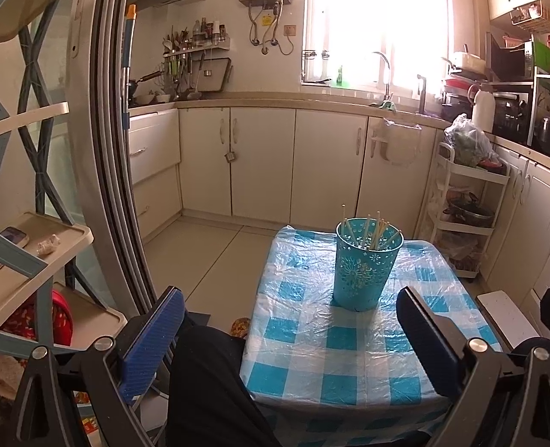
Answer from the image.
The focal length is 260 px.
Input: I need to know if the cup located at 367,268 is closer than 300 mm to the camera. Return JSON.
Output: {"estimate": false}
Input: Along the viewing direction, how far away is the table located at 346,347 (millimeters)? Return JSON.
Output: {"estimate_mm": 417}
Input: Please tell me whether the point at 415,148 or the point at 372,223 is farther from the camera. Return JSON.
Output: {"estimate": "point at 415,148"}
